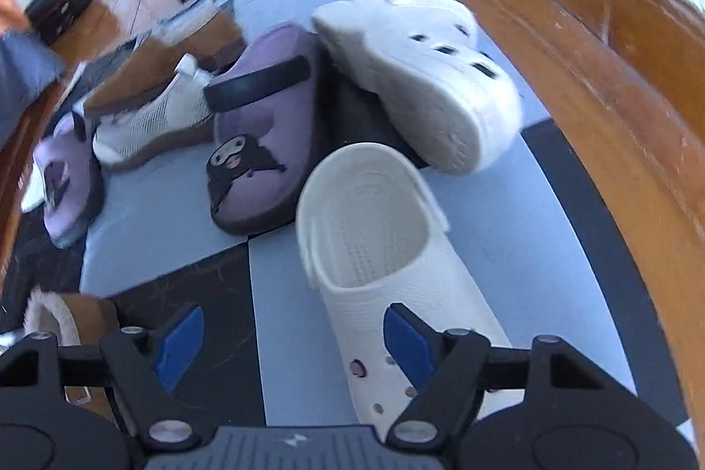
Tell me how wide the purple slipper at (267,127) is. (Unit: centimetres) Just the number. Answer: 10.4
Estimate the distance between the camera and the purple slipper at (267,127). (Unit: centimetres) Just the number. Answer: 37.7
